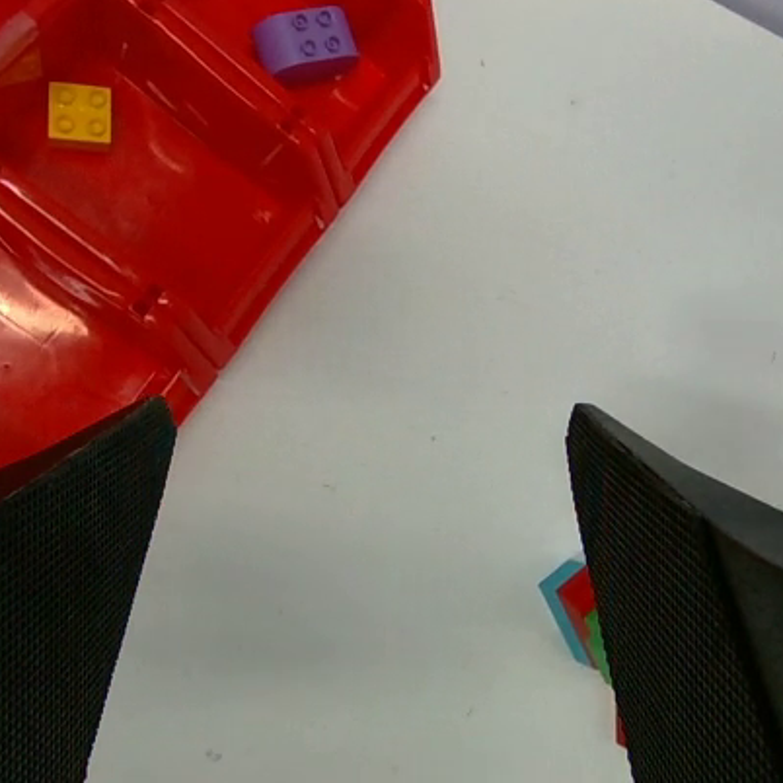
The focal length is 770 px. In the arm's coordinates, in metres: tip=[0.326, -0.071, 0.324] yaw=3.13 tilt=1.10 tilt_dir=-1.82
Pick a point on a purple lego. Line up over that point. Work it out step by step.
Purple lego: pixel (306, 47)
Spot straight below the gripper: (155, 432)
Offset right in the picture ≈ 0.065 m
Offset up in the picture ≈ 0.225 m
Picture right, in the arm's axes = (cos(yaw), sin(yaw)) = (cos(3.13), sin(3.13)) = (-1.000, 0.012)
Picture up, in the arm's axes = (-sin(yaw), cos(yaw)) = (-0.012, -1.000)
Move = offset right × picture right + offset up × picture up = 0.065 × (-1.000, 0.012) + 0.225 × (-0.012, -1.000) = (-0.068, -0.224) m
New position = tip + move = (0.326, -0.071) + (-0.068, -0.224) = (0.258, -0.295) m
Length of the move = √((-0.068)² + (-0.224)²) = 0.234 m
Lined up already (within 0.02 m)? 0.234 ≥ 0.02, so no
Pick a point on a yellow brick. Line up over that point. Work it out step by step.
Yellow brick: pixel (80, 111)
Spot straight below the gripper: (155, 432)
Offset right in the picture ≈ -0.053 m
Offset up in the picture ≈ 0.169 m
Picture right, in the arm's axes = (cos(yaw), sin(yaw)) = (cos(3.13), sin(3.13)) = (-1.000, 0.012)
Picture up, in the arm's axes = (-sin(yaw), cos(yaw)) = (-0.012, -1.000)
Move = offset right × picture right + offset up × picture up = -0.053 × (-1.000, 0.012) + 0.169 × (-0.012, -1.000) = (0.051, -0.170) m
New position = tip + move = (0.326, -0.071) + (0.051, -0.170) = (0.377, -0.241) m
Length of the move = √(0.051² + (-0.170)²) = 0.177 m
Lined up already (within 0.02 m)? 0.177 ≥ 0.02, so no
